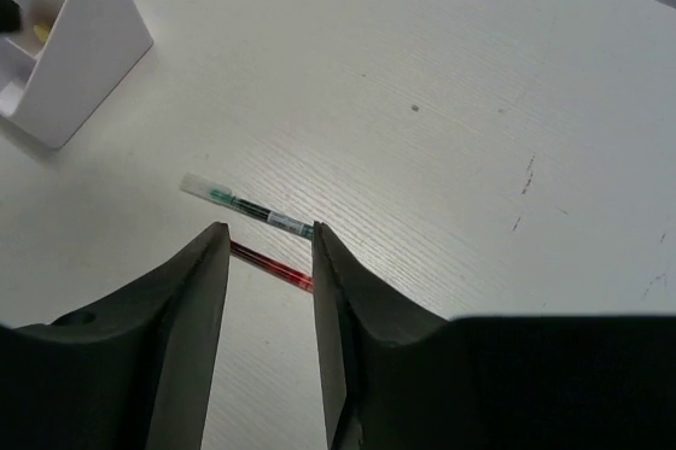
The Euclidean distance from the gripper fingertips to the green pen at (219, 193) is 10 inches.
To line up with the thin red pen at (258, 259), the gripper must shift left.
